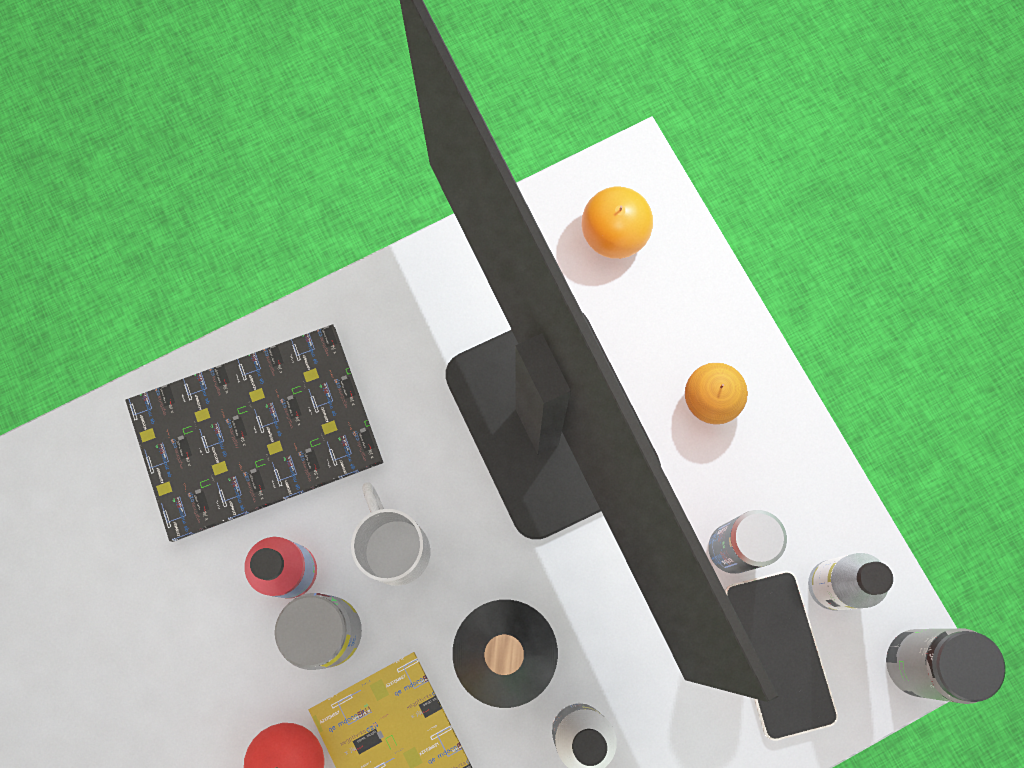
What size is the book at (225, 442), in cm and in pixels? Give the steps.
True span ≈ 23.7 cm
Edges: (147, 471), (358, 394)
Span in the image = √((358 - 147)² + (471 - 394)²) = 225 px
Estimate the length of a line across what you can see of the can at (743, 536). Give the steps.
True span ≈ 5.0 cm
Edges: (735, 518), (759, 567)
Span in the image = √((759 - 735)² + (567 - 518)²) = 55 px
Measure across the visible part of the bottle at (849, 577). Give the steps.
True span ≈ 4.9 cm
Edges: (847, 555), (854, 608)
Span in the image = √((854 - 847)² + (608 - 555)²) = 53 px
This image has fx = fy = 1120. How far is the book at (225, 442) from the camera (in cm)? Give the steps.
Depth = focal length · true span / span in the image = 1120 · 23.7 / 225 = 118.0 cm
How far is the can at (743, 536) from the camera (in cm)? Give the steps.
Depth = focal length · true span / span in the image = 1120 · 5.0 / 55 = 101.8 cm
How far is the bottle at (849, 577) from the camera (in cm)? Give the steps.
Depth = focal length · true span / span in the image = 1120 · 4.9 / 53 = 103.5 cm
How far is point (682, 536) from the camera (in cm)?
74.8
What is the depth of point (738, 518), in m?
1.055
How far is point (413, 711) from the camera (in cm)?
112.9
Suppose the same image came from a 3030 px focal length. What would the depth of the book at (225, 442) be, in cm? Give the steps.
Depth = focal length · true span / span in the image = 3030 · 23.7 / 225 = 319.2 cm
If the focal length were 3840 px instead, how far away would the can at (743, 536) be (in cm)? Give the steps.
Depth = focal length · true span / span in the image = 3840 · 5.0 / 55 = 349.1 cm
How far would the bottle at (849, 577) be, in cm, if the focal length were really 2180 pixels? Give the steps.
Depth = focal length · true span / span in the image = 2180 · 4.9 / 53 = 201.5 cm
